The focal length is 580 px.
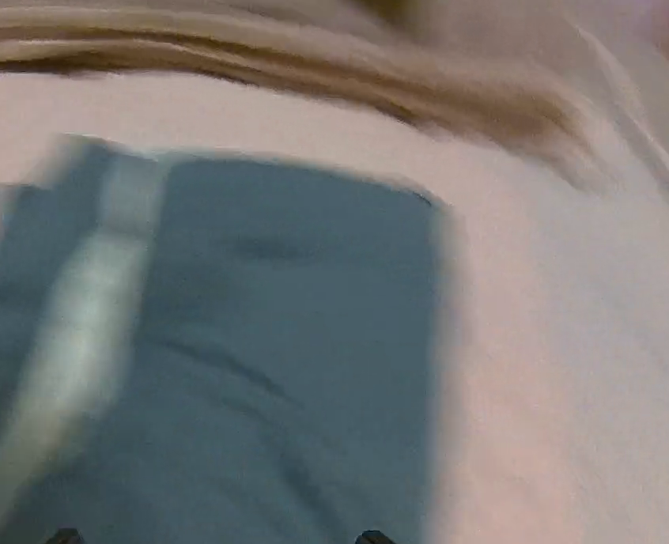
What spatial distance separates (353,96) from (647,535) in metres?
0.400

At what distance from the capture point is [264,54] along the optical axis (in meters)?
0.476

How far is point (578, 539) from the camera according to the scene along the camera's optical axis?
0.847 ft

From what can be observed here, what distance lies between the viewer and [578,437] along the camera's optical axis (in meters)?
0.307

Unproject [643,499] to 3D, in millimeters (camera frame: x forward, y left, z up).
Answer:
(287, -184, -116)

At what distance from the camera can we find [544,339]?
355 mm

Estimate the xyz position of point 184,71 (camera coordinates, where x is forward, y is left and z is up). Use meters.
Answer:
(0.484, 0.121, 0.178)

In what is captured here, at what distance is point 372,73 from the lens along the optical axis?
0.482m

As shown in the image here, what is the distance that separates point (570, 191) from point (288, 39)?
27.3cm

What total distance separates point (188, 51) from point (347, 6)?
0.475ft

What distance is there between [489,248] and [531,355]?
92mm

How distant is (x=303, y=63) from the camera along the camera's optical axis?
18.95 inches

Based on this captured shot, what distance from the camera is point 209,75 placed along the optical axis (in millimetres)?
488

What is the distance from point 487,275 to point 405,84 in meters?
0.193

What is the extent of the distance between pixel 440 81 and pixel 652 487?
0.348 metres

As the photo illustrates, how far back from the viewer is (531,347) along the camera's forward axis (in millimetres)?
347

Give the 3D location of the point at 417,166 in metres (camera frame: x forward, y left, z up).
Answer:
(0.464, -0.067, 0.084)

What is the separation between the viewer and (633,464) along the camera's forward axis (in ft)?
0.993
